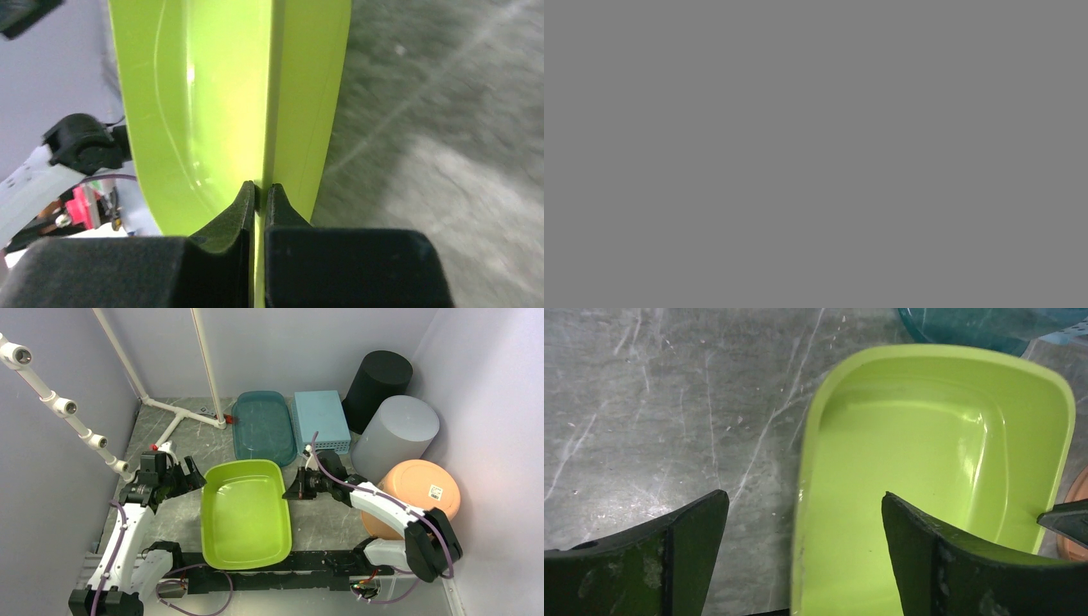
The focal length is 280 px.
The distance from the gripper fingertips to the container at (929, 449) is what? 0.228 meters
